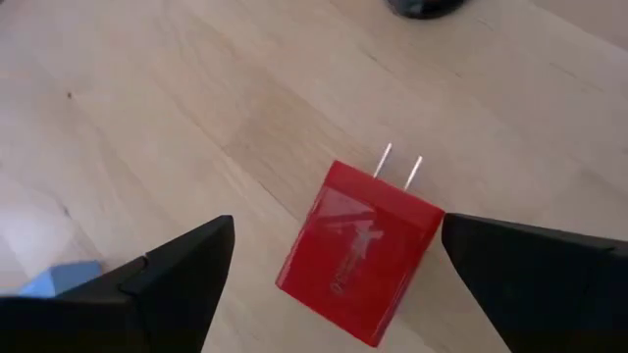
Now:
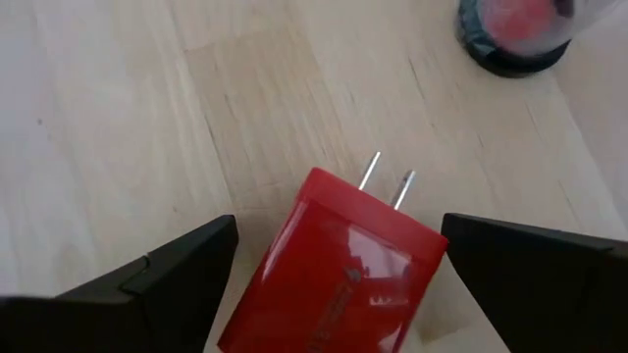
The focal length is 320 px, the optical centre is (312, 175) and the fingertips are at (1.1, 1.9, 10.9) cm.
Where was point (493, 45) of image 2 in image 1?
[420, 2]
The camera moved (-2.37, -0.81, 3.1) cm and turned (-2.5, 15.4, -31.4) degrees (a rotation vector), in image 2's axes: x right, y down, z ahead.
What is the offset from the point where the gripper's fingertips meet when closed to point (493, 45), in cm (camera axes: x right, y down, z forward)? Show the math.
Same point in image 1: (420, 2)
Lens distortion: small
Without the rotation = (420, 2) rotated by (2.5, -15.4, 31.4) degrees = (407, 55)
Disparity in x = 407 - 493 = -86 px
Pixels from centre = 407 - 312 = 95 px
Depth = (focal length * move right - pixels from centre * move ahead) / disparity = (320 * (-2.37) - 95 * 3.1) / (-86) = (-758.4 - 294.5) / (-86) = -1052.9 / (-86) = 12.2 cm
Right of the camera = (x - centre x) * depth / focal length = (493 - 312) * 12.2 / 320 = 6.9 cm
Down from the camera = (y - centre y) * depth / focal length = (45 - 175) * 12.2 / 320 = -5.0 cm
Offset = (right, down, depth) - fingertips = (6.9, -5.0, 12.2) - (1.1, 1.9, 10.9) = (5.8, -6.9, 1.3) cm
If I closed now, would that point be between the fingertips? no
